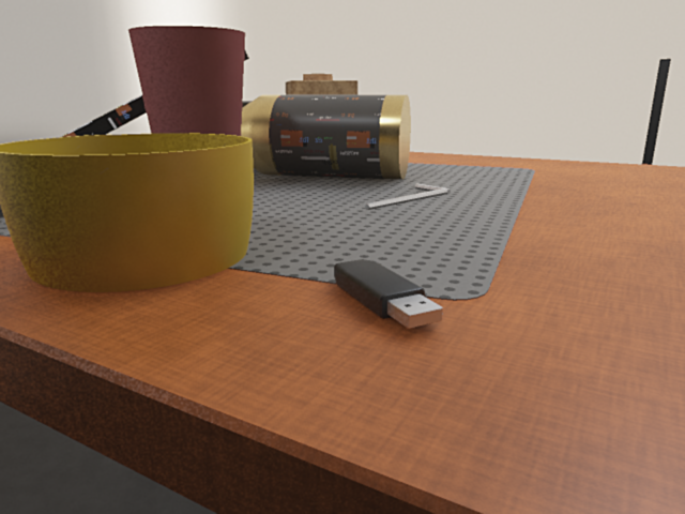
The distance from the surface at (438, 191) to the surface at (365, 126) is 0.079m.
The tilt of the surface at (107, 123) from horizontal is 90°.
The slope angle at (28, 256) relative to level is 79°.
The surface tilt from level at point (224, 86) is 84°.
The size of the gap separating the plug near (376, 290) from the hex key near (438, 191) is 0.117m.
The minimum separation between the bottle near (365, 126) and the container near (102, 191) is 0.152m.
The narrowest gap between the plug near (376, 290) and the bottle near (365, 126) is 0.206m.
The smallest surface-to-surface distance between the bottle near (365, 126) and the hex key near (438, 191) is 0.023m.
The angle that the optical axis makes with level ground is 18°.
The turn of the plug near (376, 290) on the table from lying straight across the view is 64°.
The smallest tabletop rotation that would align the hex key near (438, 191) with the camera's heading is 48°.
